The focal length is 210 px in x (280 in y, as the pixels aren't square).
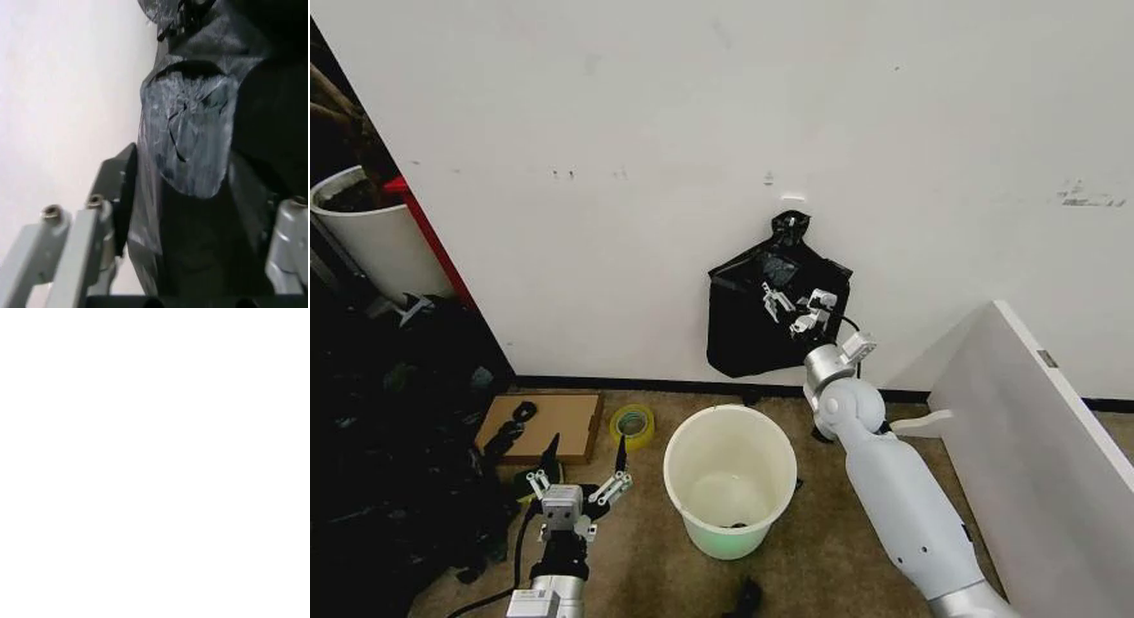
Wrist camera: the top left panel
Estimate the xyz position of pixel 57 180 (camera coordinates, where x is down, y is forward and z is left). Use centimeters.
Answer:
(3.0, 31.5, 14.6)

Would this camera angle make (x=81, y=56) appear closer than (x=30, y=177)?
Yes

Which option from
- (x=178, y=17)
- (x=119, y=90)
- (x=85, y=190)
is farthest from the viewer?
(x=85, y=190)

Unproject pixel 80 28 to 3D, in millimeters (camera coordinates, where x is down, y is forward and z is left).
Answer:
(-97, 216, 76)

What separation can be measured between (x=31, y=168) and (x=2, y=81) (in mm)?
107

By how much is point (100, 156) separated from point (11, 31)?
6.65 inches

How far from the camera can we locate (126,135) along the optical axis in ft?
0.747

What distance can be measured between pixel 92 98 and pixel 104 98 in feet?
0.061

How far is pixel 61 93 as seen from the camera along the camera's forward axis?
10.11 inches

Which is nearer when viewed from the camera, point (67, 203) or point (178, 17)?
point (178, 17)

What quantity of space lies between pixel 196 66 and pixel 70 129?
0.643 ft

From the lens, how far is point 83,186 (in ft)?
0.950

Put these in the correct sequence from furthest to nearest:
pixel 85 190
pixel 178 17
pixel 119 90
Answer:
pixel 85 190 > pixel 119 90 > pixel 178 17

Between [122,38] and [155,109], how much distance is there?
0.091m

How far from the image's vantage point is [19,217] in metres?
0.421

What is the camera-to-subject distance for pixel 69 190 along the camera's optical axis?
308 millimetres

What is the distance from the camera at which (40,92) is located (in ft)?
0.907

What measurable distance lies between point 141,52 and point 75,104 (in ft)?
0.342

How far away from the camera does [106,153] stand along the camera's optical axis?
249 mm

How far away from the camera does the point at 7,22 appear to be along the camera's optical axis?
0.875 feet

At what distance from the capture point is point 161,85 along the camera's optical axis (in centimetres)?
13.5

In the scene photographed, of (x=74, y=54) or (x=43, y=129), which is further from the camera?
(x=43, y=129)

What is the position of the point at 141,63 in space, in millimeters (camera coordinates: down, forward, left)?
(-63, 195, 11)
